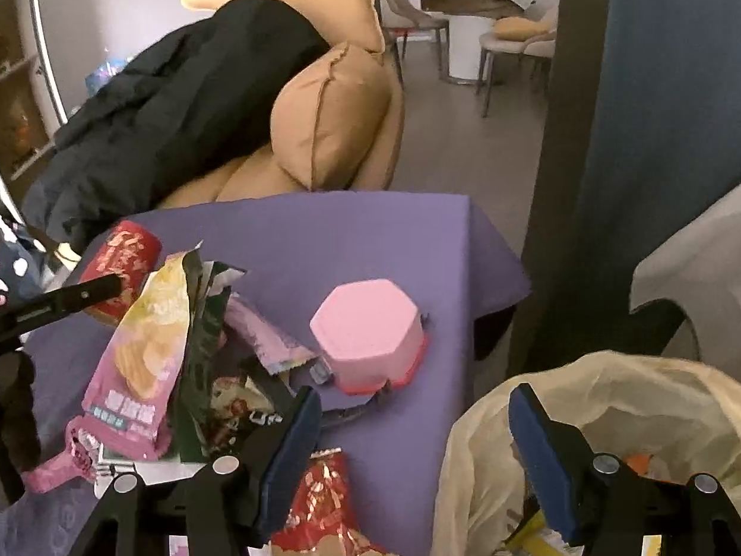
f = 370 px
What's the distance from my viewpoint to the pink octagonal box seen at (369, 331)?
20.2 centimetres.
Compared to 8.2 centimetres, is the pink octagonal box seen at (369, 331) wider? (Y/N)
N.
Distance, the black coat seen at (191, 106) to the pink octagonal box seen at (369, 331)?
50.6 centimetres.
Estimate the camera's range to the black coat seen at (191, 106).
43.3 centimetres.
